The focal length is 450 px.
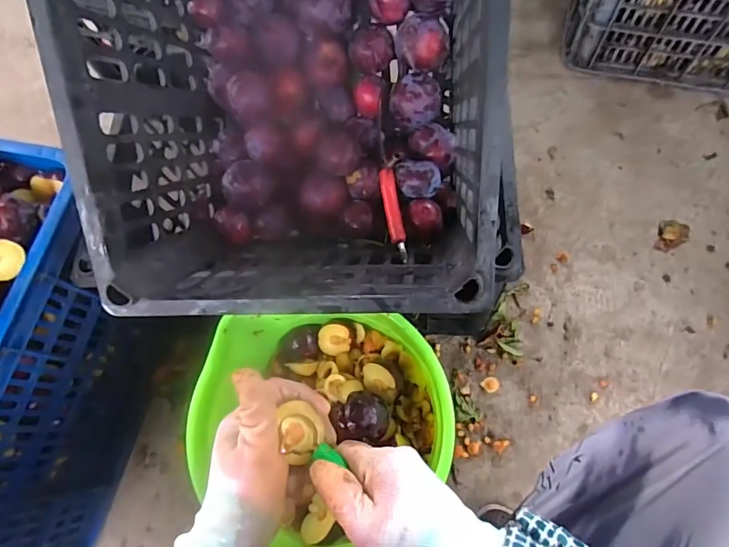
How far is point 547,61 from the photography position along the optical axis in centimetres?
85.5

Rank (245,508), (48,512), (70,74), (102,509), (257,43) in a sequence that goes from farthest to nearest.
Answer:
(102,509), (48,512), (257,43), (70,74), (245,508)

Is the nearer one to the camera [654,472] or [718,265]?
[654,472]

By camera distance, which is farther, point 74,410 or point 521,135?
point 521,135

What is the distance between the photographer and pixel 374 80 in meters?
0.54

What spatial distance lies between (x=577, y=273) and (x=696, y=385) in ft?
0.79

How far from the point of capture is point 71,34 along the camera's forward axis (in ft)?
1.16

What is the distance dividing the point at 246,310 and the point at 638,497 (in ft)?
1.11

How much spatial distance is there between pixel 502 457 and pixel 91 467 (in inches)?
23.59

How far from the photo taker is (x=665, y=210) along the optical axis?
0.75 m

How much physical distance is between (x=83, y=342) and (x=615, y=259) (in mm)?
804

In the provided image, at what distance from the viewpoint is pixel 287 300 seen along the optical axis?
384mm

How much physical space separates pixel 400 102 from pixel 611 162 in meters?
0.49

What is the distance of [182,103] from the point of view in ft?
1.64

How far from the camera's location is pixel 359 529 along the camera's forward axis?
0.29m

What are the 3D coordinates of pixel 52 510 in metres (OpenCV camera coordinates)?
(-0.406, 0.311, 0.615)

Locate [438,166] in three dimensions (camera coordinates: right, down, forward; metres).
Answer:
(0.090, -0.128, 0.530)

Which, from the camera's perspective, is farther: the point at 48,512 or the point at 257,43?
the point at 48,512

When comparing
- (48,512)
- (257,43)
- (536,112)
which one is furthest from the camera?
(536,112)

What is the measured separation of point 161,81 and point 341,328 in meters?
0.33

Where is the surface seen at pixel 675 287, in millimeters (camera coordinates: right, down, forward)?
(517, 23, 707)

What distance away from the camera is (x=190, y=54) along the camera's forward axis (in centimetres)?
51.6

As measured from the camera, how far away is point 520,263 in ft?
1.46
